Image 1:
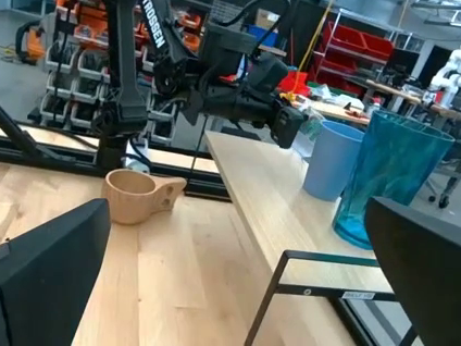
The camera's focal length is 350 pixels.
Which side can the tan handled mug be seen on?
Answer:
left
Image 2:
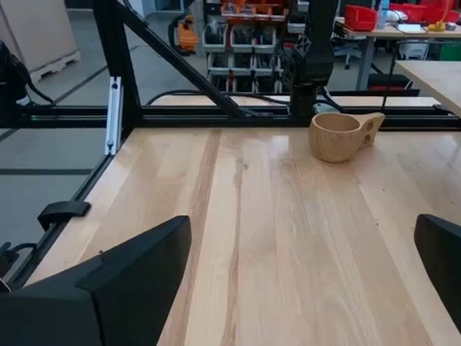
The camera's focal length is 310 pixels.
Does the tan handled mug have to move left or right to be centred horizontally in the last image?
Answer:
left
